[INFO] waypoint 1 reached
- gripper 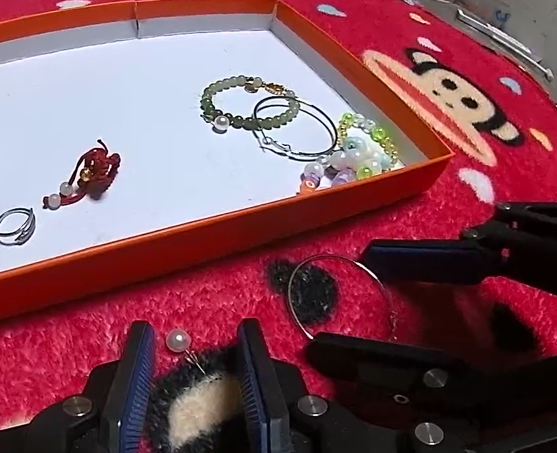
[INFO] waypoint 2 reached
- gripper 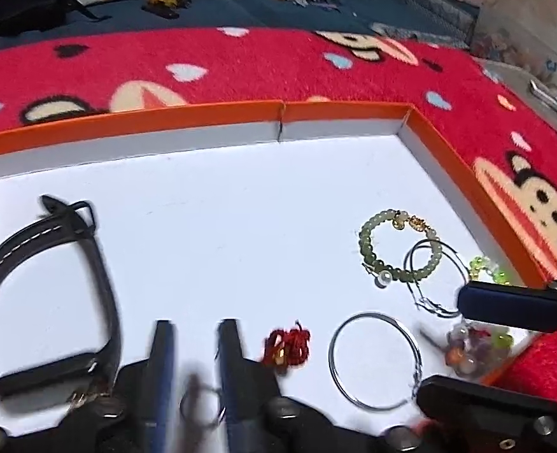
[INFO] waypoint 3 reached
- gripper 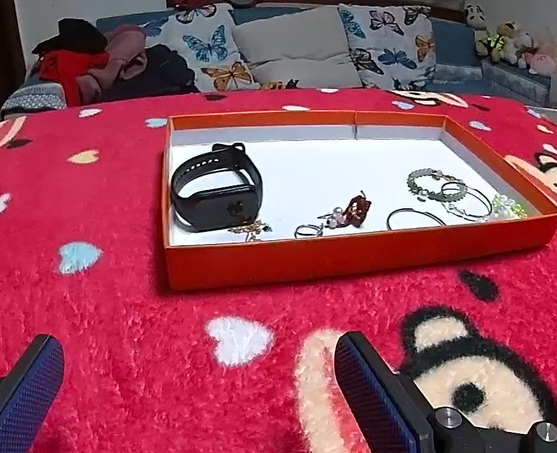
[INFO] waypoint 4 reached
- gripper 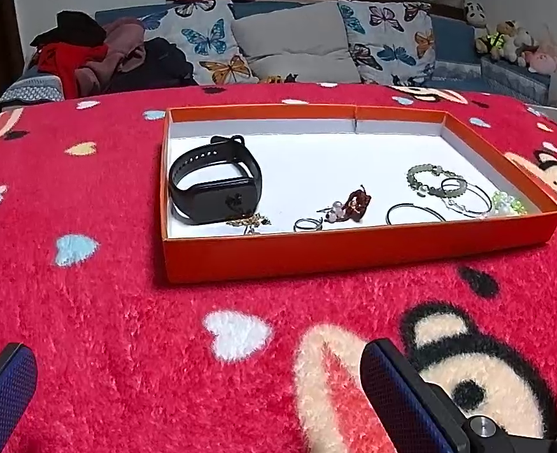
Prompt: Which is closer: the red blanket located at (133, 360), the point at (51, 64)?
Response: The red blanket located at (133, 360)

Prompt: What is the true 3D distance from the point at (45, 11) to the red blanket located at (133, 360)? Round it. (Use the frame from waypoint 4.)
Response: 206 centimetres

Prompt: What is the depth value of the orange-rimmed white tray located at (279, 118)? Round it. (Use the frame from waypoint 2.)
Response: 24 centimetres

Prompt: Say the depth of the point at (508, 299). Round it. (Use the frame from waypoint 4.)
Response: 22 centimetres

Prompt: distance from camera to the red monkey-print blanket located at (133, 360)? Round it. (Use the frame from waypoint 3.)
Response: 17 centimetres

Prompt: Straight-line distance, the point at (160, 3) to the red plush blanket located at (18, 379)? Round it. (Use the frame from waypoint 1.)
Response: 24 centimetres

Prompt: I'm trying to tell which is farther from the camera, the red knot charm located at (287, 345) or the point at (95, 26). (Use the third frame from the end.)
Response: The point at (95, 26)

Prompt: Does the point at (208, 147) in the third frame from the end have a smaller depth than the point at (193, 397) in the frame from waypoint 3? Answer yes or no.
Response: No

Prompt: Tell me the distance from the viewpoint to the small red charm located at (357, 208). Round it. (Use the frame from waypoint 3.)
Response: 26 centimetres

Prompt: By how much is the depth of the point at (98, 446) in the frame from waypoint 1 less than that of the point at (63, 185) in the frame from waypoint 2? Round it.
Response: 12 centimetres

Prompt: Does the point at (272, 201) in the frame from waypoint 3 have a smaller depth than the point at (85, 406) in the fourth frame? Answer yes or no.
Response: No

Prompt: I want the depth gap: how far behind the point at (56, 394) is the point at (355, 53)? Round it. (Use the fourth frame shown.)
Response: 167 centimetres

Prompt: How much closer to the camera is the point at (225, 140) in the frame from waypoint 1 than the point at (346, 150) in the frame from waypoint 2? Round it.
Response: 7 centimetres

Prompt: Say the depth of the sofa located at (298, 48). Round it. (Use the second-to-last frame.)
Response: 175 centimetres

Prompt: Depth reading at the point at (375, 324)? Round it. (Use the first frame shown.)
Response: 15 centimetres

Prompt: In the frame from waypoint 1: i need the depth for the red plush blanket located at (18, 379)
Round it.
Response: 10 centimetres

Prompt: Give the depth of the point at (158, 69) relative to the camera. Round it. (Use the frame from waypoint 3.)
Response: 140 centimetres

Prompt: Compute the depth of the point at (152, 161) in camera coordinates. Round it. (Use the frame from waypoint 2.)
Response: 21 centimetres

